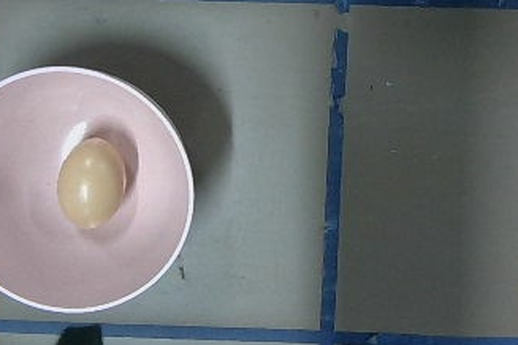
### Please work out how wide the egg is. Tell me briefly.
Around 1.9 inches, I'd say.

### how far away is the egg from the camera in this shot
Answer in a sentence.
It's roughly 18.1 inches from the lens.

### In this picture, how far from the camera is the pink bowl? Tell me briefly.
About 18.7 inches from the camera.

